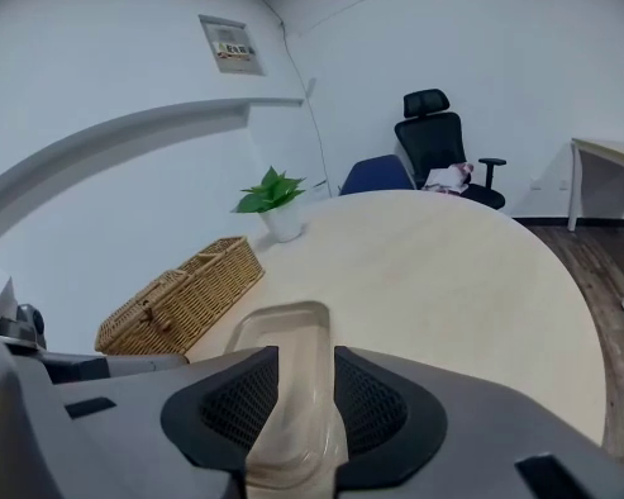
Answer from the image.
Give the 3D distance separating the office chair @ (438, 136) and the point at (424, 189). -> 0.421 m
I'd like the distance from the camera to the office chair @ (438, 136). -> 1.120 m
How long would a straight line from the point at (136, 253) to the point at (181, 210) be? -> 0.319 m
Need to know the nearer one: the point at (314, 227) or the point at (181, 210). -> the point at (314, 227)
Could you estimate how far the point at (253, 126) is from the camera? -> 1.163 m
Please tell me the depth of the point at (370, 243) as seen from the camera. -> 0.350 m
